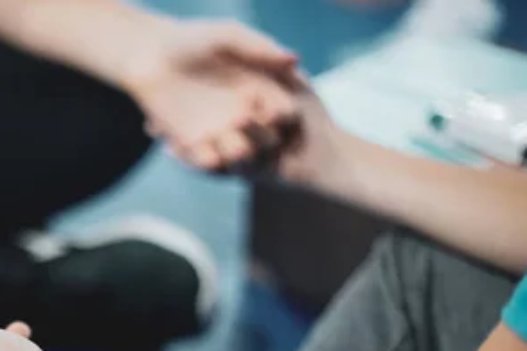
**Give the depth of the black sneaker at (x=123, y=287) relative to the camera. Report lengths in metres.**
Close to 1.31 m.

